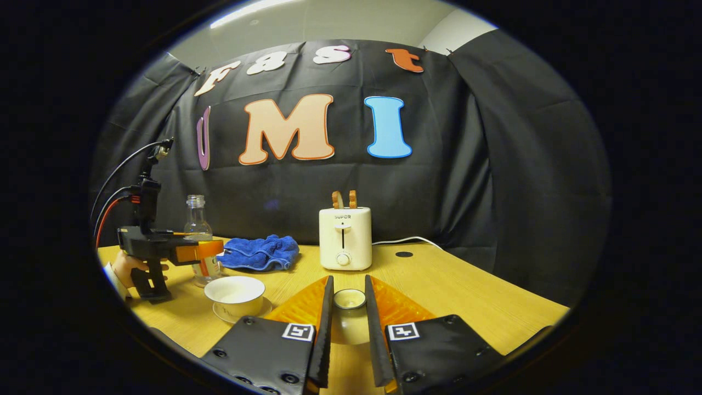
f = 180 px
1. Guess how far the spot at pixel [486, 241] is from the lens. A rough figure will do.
The camera's distance to the spot at pixel [486, 241] comes out to 56 cm.
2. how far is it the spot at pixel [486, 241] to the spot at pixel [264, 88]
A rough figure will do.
Measured in 3D, the distance from the spot at pixel [486, 241] to the spot at pixel [264, 88] is 128 cm.
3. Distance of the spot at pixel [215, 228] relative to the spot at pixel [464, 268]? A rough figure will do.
The real-world distance between the spot at pixel [464, 268] and the spot at pixel [215, 228] is approximately 98 cm.
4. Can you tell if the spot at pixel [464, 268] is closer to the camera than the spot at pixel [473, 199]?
Yes
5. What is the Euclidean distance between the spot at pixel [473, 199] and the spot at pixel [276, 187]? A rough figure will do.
Going straight from the spot at pixel [473, 199] to the spot at pixel [276, 187] covers 79 cm.
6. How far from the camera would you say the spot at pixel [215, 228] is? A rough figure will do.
The spot at pixel [215, 228] appears at a camera distance of 65 cm.
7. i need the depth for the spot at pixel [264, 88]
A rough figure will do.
The camera is separated from the spot at pixel [264, 88] by 61 cm.
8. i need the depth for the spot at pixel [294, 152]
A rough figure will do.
The image puts the spot at pixel [294, 152] at a depth of 64 cm.
